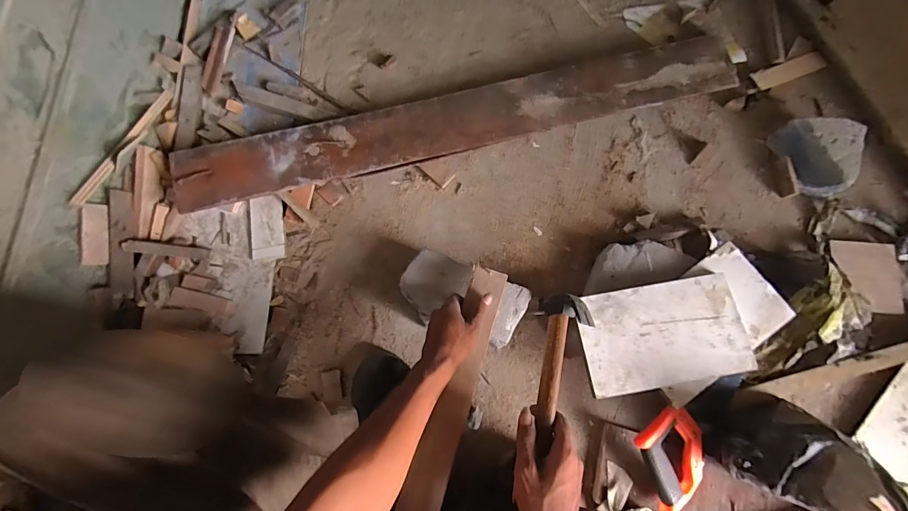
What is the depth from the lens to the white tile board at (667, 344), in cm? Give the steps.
Edge pixels: (583, 350), (741, 320)
Real size across the view ≈ 24.4 cm
Size in pixels = √((741 - 583)² + (350 - 320)²) = 161 px
Focal length ≈ 390 px
Distance = focal length · real size / size in pixels = 390 · 24.4 / 161 = 59.1 cm
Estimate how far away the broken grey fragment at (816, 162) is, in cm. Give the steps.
Edge pixels: (766, 143), (865, 143)
Real size across the view ≈ 18.2 cm
Size in pixels = 865 - 766 = 99 px
Distance = focal length · real size / size in pixels = 390 · 18.2 / 99 = 71.7 cm
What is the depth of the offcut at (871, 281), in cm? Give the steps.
Edge pixels: (829, 240), (904, 312)
Real size across the view ≈ 18.4 cm
Size in pixels = √((904 - 829)² + (312 - 240)²) = 104 px
Distance = focal length · real size / size in pixels = 390 · 18.4 / 104 = 69.0 cm
